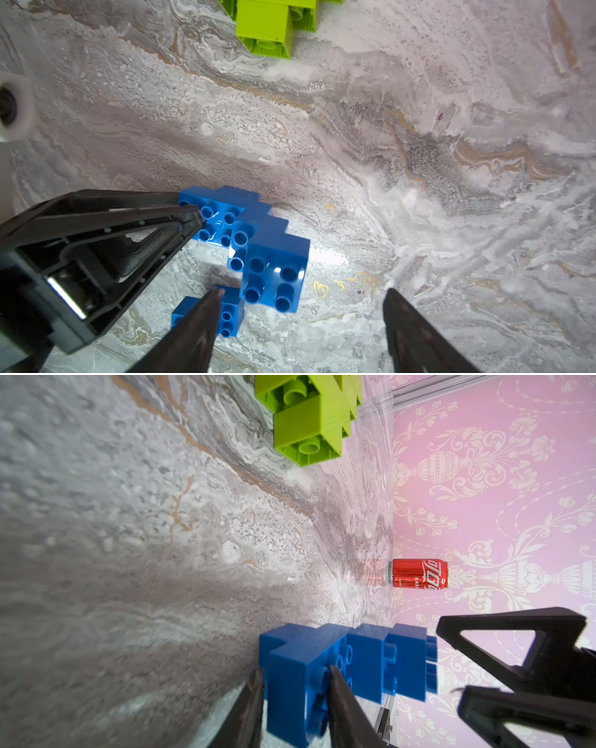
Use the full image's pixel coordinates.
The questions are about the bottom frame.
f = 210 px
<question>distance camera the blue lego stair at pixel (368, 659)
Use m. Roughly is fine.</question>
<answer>0.11</answer>
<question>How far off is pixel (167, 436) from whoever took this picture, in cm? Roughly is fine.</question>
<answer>7</answer>
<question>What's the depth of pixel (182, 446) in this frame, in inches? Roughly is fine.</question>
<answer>3</answer>
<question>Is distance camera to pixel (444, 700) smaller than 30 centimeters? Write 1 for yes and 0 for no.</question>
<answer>0</answer>
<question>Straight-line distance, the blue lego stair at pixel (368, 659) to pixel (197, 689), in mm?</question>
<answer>84</answer>
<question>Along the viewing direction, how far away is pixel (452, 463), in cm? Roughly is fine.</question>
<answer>56</answer>
